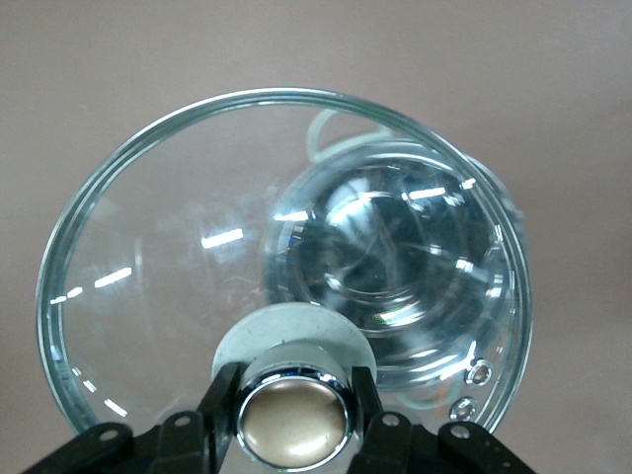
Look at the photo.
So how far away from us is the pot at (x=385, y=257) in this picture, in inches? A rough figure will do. Estimated at 11 in.
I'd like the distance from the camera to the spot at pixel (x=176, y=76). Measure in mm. Estimated at 432 mm.
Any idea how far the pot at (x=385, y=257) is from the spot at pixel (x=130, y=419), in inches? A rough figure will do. Somewhere around 10 in.
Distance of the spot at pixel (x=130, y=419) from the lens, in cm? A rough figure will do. Around 32 cm.
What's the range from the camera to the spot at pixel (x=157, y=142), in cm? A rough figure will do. 18 cm, roughly.
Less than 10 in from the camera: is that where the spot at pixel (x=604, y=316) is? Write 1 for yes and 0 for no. 0
